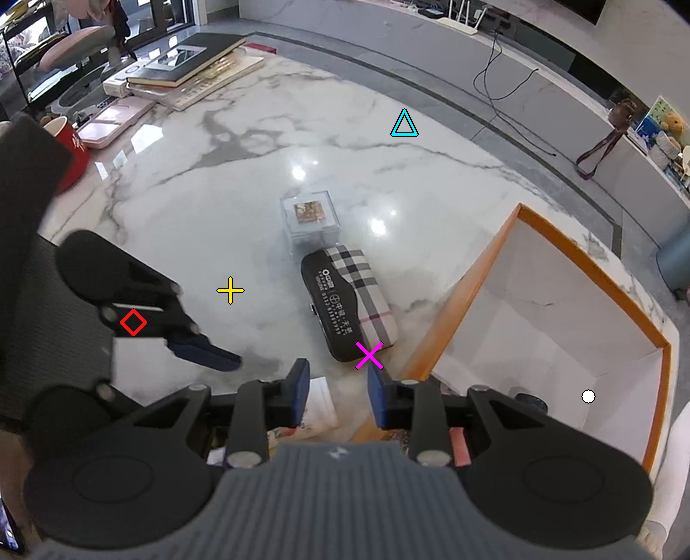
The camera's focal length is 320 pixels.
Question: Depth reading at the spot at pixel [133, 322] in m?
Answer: About 0.137 m.

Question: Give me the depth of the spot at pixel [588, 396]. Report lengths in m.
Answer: About 0.265 m.

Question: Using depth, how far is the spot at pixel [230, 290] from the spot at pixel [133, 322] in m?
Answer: About 0.157 m.

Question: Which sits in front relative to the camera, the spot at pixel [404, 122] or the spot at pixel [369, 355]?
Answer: The spot at pixel [369, 355].

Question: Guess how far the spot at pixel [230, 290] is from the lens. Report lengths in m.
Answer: About 0.293 m.

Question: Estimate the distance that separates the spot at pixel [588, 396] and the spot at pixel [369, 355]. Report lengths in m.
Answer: About 0.258 m.

